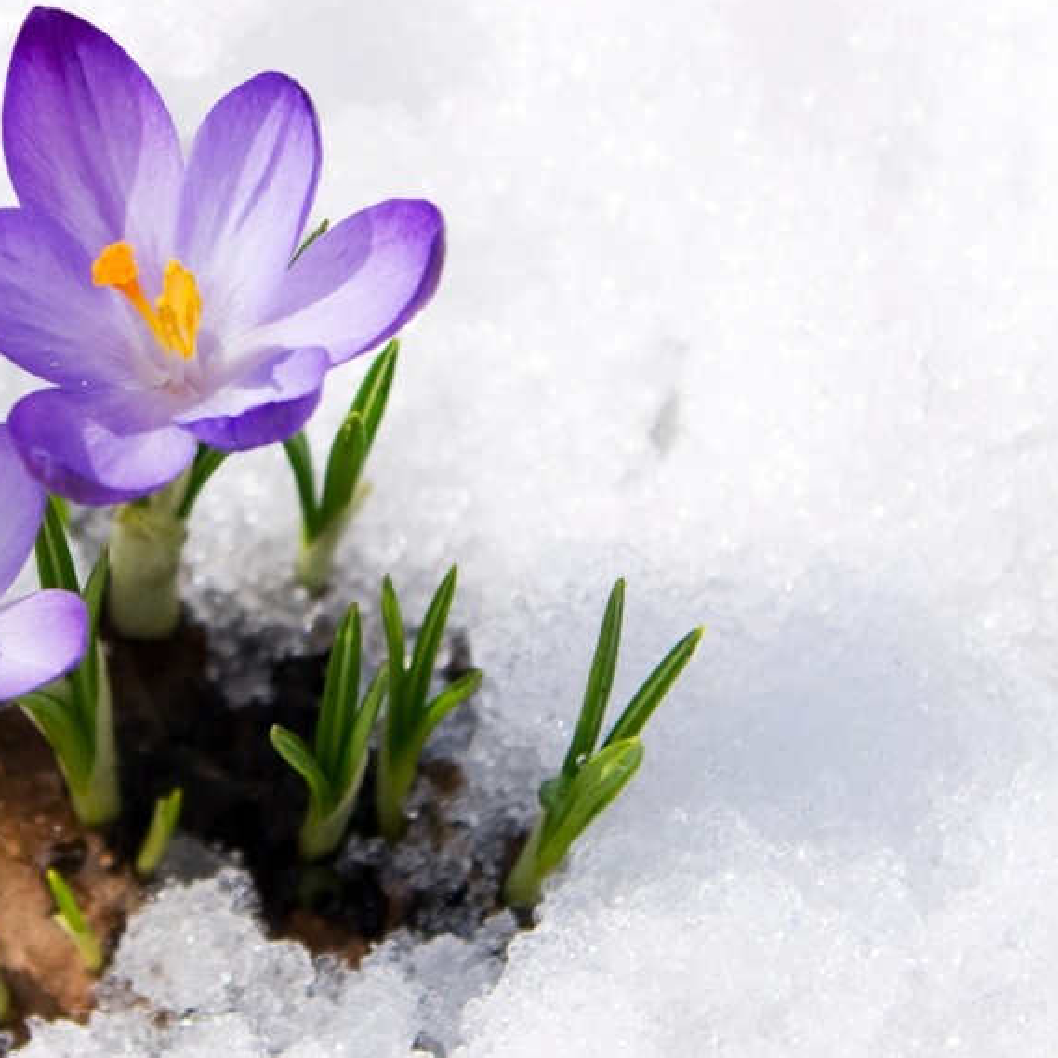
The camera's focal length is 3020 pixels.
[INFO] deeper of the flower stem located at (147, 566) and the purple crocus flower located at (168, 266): the flower stem
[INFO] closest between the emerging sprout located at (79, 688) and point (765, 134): the emerging sprout located at (79, 688)
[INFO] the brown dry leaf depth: 13.8 in
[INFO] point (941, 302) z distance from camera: 15.2 in
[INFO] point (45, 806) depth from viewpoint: 14.0 in
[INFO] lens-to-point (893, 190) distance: 15.7 in
